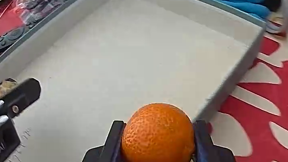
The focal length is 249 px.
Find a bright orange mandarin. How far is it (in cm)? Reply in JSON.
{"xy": [159, 142], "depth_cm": 9.7}
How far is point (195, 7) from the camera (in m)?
0.247
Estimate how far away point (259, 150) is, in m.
0.167
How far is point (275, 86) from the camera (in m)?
0.200
